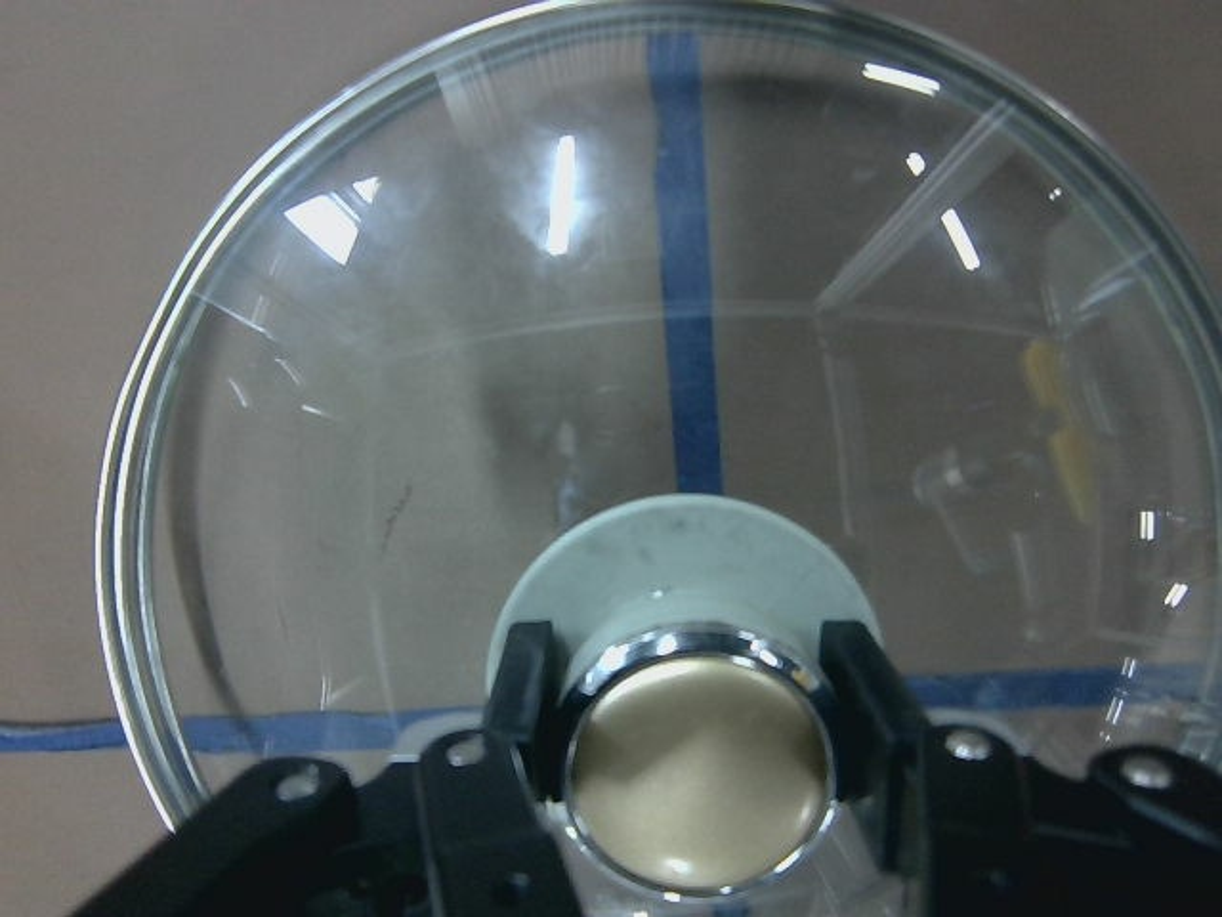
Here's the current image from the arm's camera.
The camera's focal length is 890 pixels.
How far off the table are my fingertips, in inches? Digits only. 2.0
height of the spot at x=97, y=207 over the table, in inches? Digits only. 0.0
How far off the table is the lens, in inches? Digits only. 7.7
